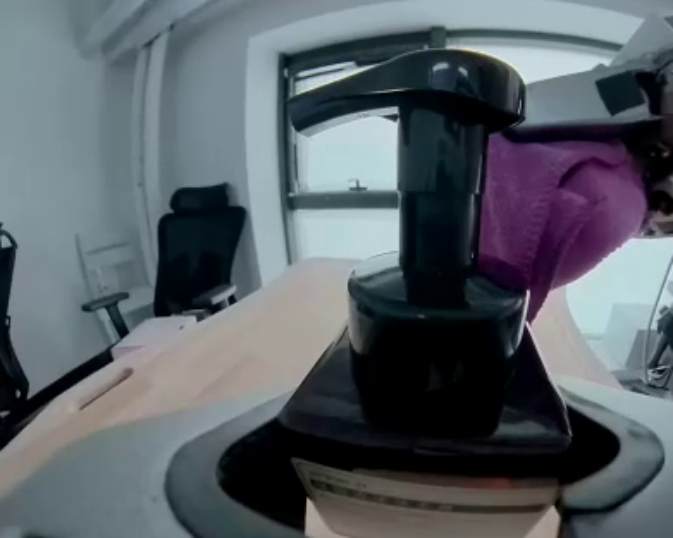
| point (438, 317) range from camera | 2.4 in. |
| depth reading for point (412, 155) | 2.7 in. |
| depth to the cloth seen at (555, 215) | 2.8 in. |
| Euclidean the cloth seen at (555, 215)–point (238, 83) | 61.4 in. |
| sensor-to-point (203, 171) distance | 56.7 in. |
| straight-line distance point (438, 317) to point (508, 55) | 59.3 in. |
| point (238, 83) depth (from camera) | 46.5 in. |
